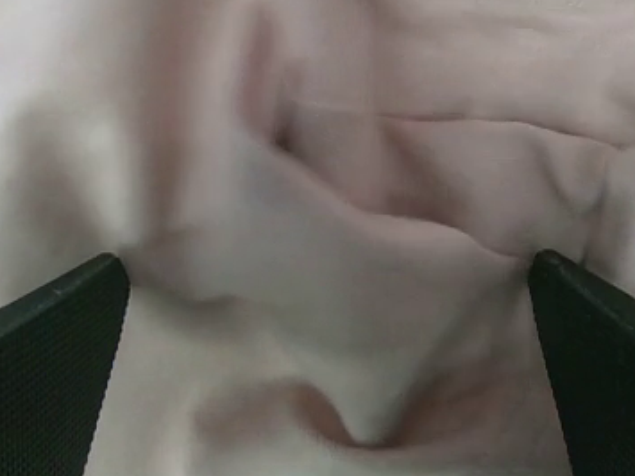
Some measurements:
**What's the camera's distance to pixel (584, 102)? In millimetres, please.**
~136 millimeters.

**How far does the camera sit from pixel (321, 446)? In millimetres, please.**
~148 millimeters.

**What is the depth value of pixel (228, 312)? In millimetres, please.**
~148 millimeters.

